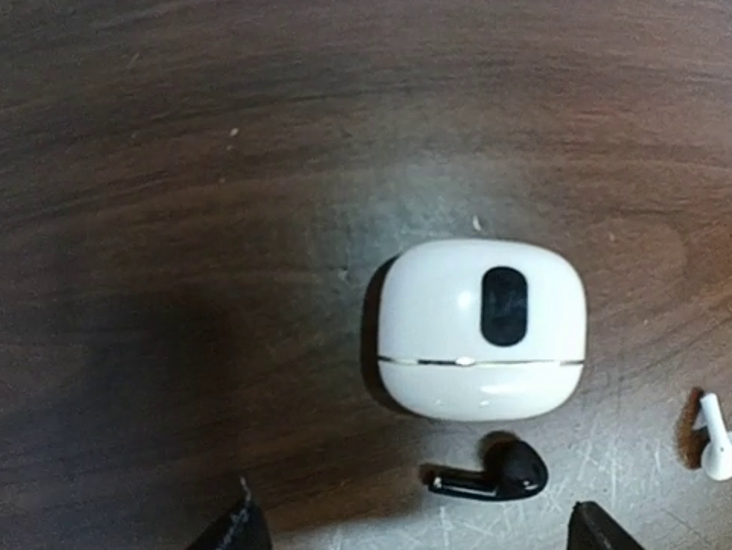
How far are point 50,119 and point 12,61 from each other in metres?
0.03

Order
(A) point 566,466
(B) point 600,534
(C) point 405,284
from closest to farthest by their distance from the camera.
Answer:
1. (B) point 600,534
2. (C) point 405,284
3. (A) point 566,466

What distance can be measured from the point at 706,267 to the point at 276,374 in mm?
145

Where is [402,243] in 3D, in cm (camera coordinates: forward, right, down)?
(13.8, 1.0, -0.9)

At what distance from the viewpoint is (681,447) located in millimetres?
145

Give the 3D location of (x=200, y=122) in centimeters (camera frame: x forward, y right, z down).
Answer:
(13.3, -4.7, -4.2)

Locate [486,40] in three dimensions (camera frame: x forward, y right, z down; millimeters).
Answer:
(145, 36, -73)

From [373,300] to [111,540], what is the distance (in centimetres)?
10.4

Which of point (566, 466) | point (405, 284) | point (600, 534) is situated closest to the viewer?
point (600, 534)

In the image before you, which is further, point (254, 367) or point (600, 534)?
point (254, 367)

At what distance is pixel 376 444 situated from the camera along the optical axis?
0.439 ft

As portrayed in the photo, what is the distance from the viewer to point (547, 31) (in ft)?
0.48

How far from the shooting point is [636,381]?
0.472 feet

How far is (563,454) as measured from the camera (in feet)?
0.46

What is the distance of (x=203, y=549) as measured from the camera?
2.97 inches

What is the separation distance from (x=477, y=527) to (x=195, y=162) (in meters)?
0.13

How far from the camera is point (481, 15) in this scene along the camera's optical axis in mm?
145

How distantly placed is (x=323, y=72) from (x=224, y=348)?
0.08m

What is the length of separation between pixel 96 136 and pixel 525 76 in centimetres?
13.0

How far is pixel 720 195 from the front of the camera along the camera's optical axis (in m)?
0.15

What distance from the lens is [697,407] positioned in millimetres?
146

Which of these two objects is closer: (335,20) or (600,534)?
(600,534)
